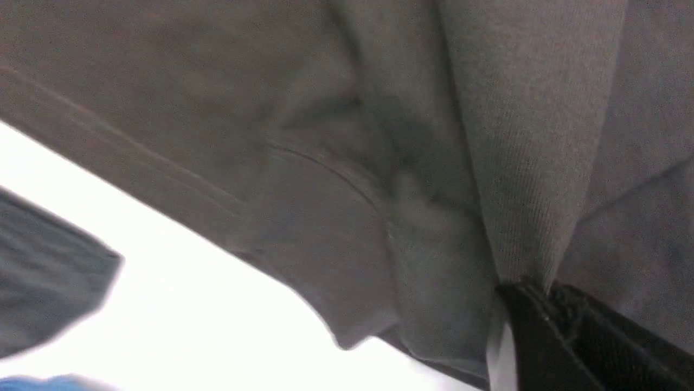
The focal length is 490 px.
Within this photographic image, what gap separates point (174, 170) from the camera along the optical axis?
0.741 feet

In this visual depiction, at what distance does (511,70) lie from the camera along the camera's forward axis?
0.15 meters

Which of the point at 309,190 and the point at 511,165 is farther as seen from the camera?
the point at 309,190

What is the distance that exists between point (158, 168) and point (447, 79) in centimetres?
13.6

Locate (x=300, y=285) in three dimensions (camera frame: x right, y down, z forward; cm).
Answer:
(-2.3, 3.9, 22.6)

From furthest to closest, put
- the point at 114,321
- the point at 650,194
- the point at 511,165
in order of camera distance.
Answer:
the point at 114,321 → the point at 650,194 → the point at 511,165

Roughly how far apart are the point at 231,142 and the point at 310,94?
0.139 ft

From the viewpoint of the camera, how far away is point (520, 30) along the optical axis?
152mm

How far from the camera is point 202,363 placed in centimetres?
25.2

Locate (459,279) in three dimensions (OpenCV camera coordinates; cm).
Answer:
(4.4, 3.1, 19.6)

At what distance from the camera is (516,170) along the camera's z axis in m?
0.15

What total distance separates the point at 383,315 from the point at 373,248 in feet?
0.10

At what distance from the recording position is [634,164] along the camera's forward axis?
7.58 inches

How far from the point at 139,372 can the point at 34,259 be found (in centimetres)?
7.9

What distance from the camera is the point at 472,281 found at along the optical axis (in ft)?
0.64

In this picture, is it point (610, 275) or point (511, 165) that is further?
point (610, 275)

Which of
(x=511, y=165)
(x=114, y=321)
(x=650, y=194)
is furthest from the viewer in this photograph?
(x=114, y=321)

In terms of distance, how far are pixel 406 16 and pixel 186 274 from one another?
0.514ft

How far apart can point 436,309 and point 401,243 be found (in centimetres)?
3.1

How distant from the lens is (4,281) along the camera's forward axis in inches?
10.07

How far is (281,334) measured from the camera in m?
0.24

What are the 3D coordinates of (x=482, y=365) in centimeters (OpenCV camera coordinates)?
(5.7, 7.0, 20.9)
